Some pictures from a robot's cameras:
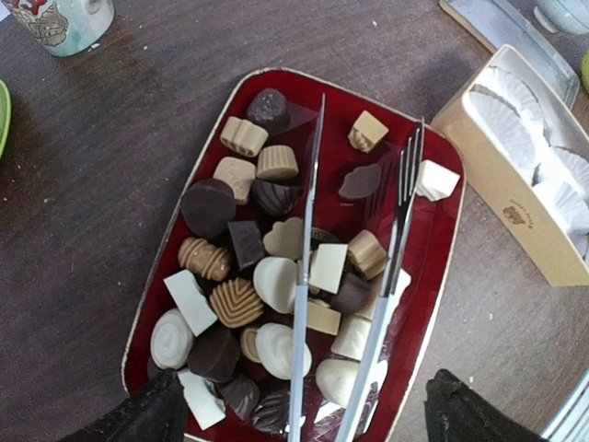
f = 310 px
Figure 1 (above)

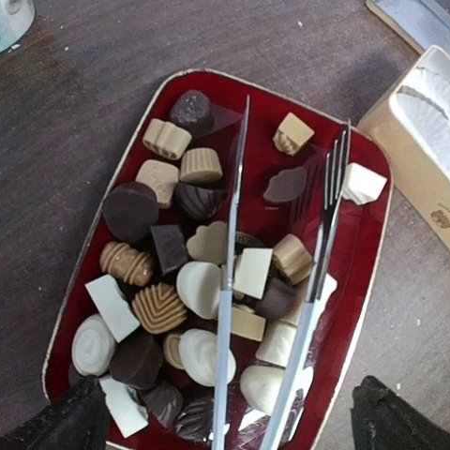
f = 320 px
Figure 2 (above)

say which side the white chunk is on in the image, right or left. Left.
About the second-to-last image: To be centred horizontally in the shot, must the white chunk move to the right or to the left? Right.
